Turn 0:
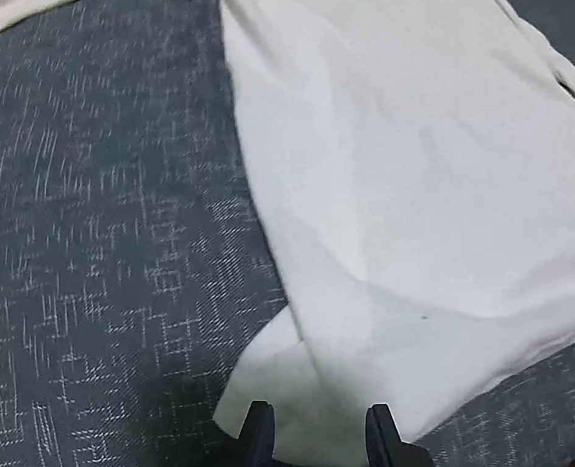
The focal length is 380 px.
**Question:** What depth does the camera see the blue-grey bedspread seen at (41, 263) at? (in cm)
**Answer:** 14.1 centimetres

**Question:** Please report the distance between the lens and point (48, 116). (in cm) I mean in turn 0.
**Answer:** 16.9 centimetres

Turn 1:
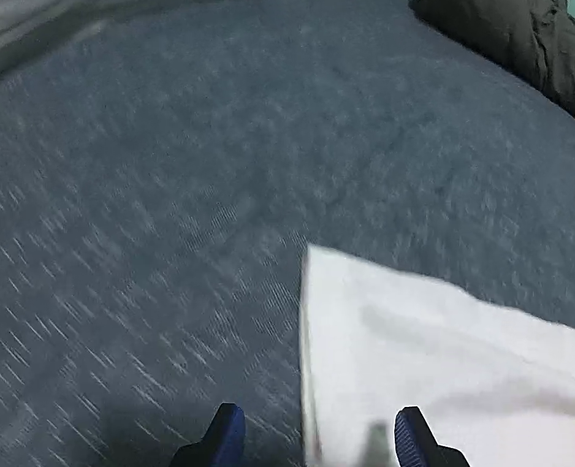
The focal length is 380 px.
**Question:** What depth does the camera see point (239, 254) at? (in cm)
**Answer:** 18.5 centimetres

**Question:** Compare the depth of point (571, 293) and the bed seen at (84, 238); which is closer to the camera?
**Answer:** the bed seen at (84, 238)

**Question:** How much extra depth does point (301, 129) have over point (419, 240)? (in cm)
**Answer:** 4.7 centimetres

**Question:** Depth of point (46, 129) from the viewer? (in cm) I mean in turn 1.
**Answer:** 22.5 centimetres

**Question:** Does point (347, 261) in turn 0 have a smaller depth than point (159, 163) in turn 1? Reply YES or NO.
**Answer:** YES

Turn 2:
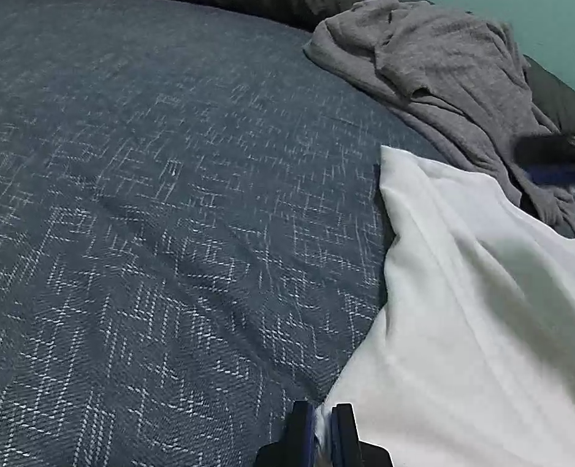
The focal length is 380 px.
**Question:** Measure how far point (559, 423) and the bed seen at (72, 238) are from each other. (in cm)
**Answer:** 26.2 centimetres

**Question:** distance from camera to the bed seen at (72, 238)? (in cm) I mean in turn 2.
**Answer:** 14.3 centimetres

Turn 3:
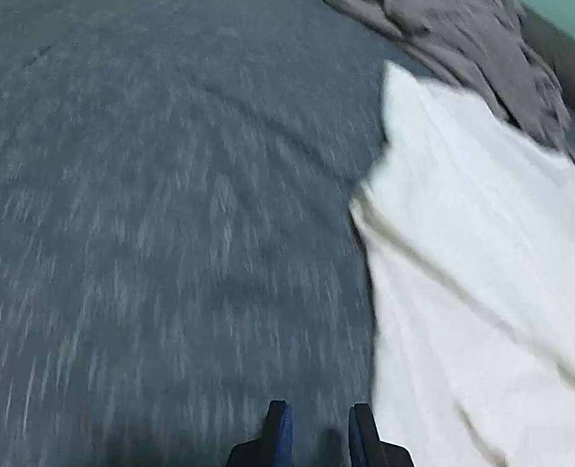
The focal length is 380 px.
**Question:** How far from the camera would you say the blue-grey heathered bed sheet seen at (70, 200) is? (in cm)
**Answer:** 15.5 centimetres

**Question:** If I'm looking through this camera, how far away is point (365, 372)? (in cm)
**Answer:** 14.7 centimetres

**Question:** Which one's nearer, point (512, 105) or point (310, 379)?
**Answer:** point (310, 379)

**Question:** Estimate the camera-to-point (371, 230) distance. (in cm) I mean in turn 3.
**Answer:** 19.6 centimetres

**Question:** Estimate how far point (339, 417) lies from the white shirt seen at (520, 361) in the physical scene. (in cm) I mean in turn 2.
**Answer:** 13.4 centimetres

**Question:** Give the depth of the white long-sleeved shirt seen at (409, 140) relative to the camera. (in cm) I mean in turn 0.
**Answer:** 19.7 centimetres

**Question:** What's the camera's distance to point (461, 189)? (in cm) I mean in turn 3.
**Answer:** 25.6 centimetres

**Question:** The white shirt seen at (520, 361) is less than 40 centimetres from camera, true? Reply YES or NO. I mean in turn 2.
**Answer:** YES

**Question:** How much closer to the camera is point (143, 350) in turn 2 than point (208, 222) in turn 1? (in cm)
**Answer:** 7.7 centimetres

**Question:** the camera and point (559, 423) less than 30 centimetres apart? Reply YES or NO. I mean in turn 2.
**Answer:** YES

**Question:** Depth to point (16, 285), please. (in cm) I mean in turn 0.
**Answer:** 13.4 centimetres

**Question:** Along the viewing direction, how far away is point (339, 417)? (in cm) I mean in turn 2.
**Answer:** 10.3 centimetres

